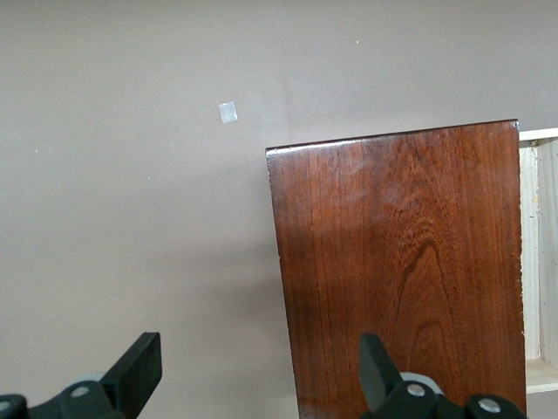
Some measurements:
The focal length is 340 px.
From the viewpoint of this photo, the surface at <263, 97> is 53.2 centimetres away.
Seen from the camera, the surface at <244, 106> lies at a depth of 53.4 centimetres.
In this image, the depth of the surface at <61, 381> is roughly 59.0 centimetres.
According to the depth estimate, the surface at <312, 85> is 53.1 centimetres from the camera.
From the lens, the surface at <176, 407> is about 59.8 centimetres away.
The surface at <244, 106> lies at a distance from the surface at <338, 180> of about 26.2 centimetres.
